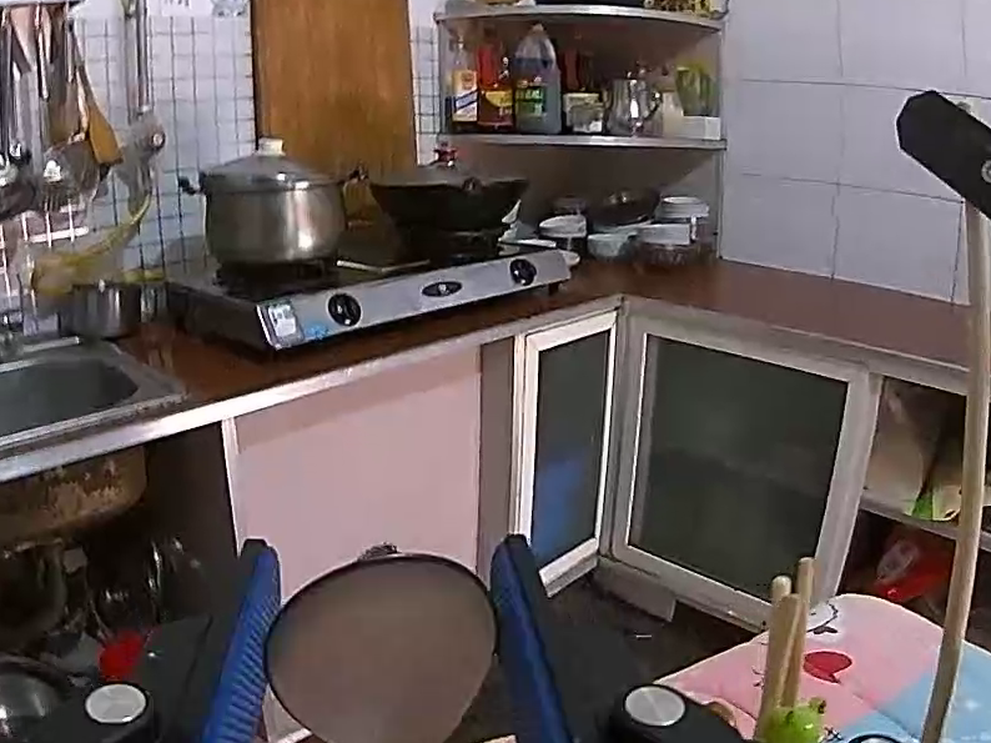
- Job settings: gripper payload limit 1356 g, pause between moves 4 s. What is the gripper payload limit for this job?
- 1356 g
- From this photo, how wide is the pot located at (271,202)? A rough figure will do. Reply in plain English.
- Probably around 232 mm.
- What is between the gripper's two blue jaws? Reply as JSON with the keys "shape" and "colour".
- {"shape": "round and flat, with a dark rim", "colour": "brown"}
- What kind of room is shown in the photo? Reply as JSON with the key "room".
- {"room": "kitchen"}
- Which is the far one, the metal spoon located at (383,664) or the pot located at (271,202)? Reply in plain English.
- The pot is further.
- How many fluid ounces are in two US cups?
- 16 fluid ounces
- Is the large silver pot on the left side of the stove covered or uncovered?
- The large silver pot is covered with a lid.
